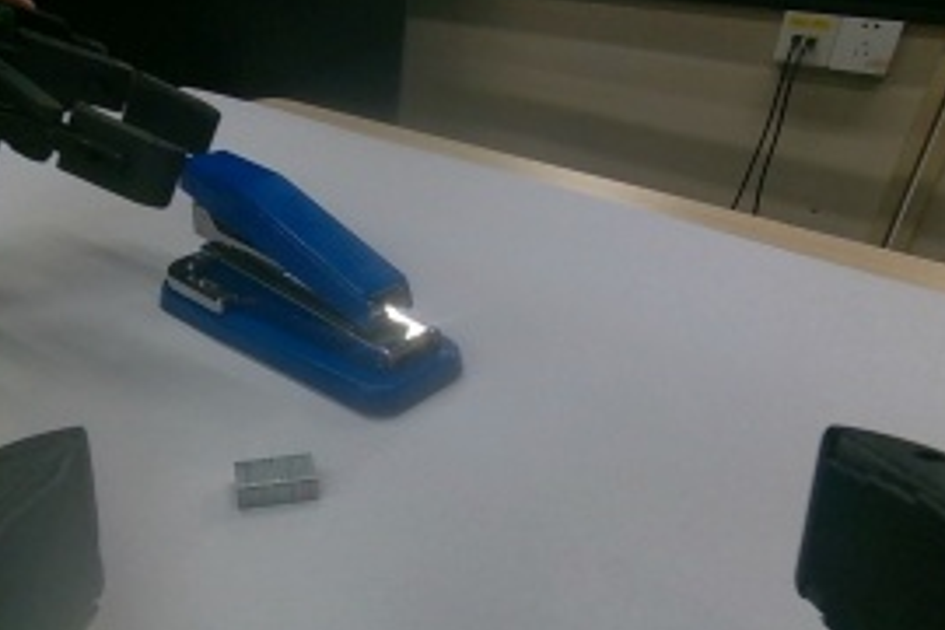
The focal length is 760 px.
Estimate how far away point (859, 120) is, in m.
1.28
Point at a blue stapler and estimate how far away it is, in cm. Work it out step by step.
Position in the image: (285, 288)
Opposite edges: (274, 364), (345, 227)
Apparent size = √((345 − 274)² + (364 − 227)²) = 154 px
Real size ≈ 5.7 cm
Depth = focal length × real size ÷ apparent size = 760 × 5.7 ÷ 154 = 28.1 cm
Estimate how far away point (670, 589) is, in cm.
20.0
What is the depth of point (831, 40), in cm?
125.5
